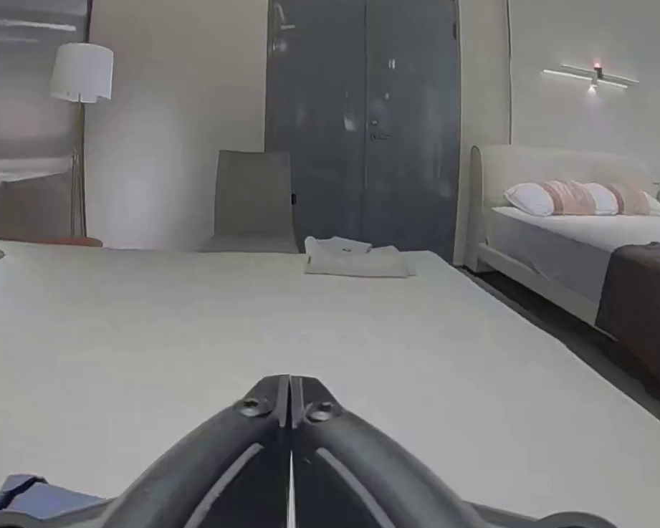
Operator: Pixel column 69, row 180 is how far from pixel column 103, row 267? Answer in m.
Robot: 1.87
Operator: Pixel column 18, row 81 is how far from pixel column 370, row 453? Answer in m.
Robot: 2.60
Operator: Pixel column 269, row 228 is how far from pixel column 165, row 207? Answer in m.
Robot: 1.17
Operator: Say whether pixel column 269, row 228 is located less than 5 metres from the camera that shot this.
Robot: Yes
